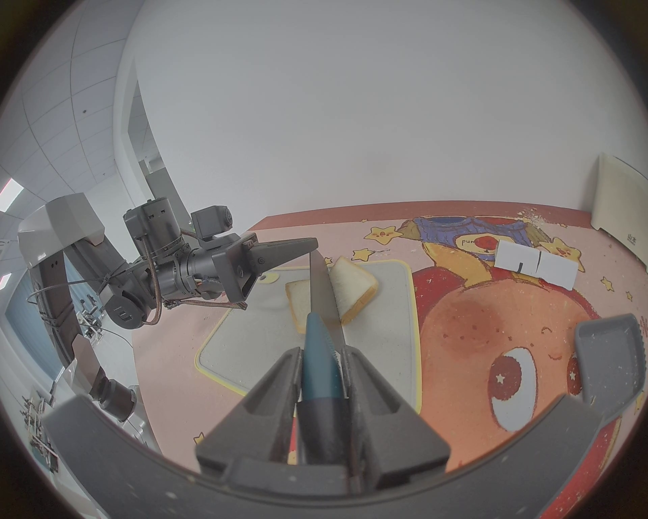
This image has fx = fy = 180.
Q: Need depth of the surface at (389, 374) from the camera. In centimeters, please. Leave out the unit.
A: 11.8
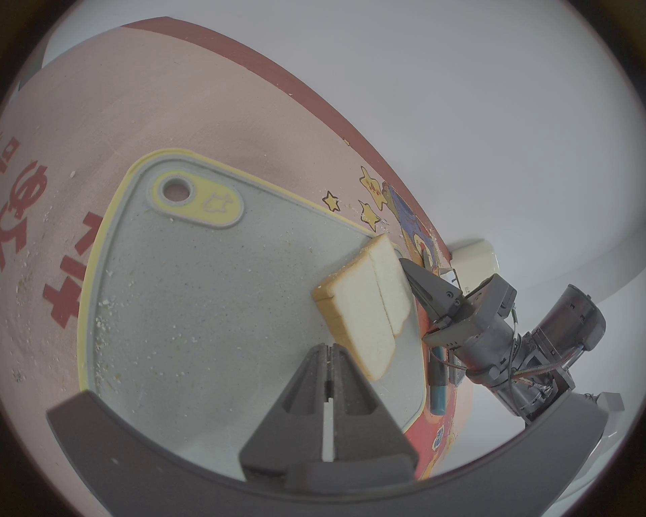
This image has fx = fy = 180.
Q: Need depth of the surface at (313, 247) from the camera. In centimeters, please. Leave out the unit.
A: 10.8
